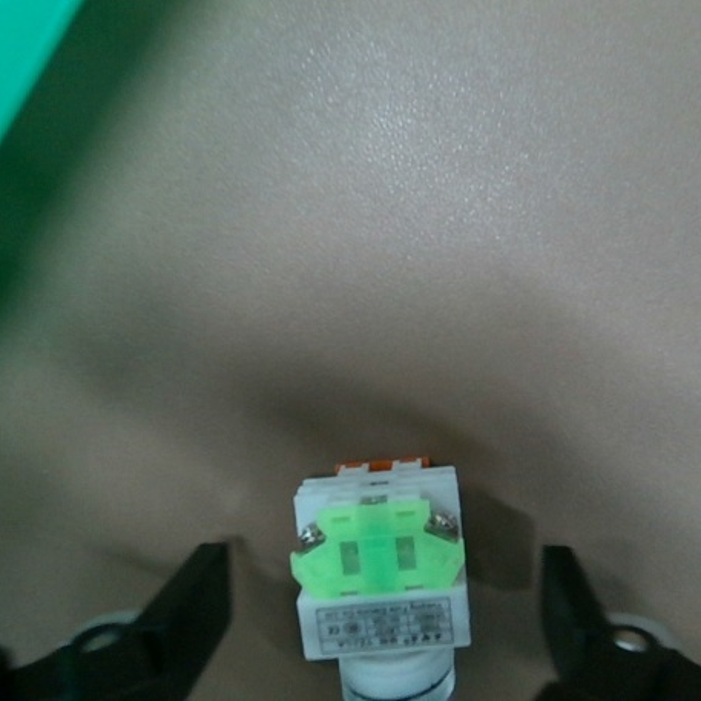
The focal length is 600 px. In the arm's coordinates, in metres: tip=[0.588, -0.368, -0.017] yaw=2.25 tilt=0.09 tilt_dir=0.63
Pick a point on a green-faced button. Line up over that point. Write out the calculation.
Green-faced button: at (379, 575)
Where the gripper would land: (386, 564)
Error right in the picture ≈ 0.001 m
Error up in the picture ≈ 0.014 m
Picture right, in the arm's axes = (cos(yaw), sin(yaw)) = (cos(2.25), sin(2.25)) = (-0.628, 0.778)
Picture up, in the arm's axes = (-sin(yaw), cos(yaw)) = (-0.778, -0.628)
Move = error right * picture right + error up * picture up = 0.001 * (-0.628, 0.778) + 0.014 * (-0.778, -0.628) = (-0.012, -0.008) m
New position = tip + move = (0.588, -0.368) + (-0.012, -0.008) = (0.576, -0.376) m
Length of the move = sqrt((-0.012)^2 + (-0.008)^2) = 0.014 m
Lined up already (within 0.02 m)? 0.014 < 0.02, so yes
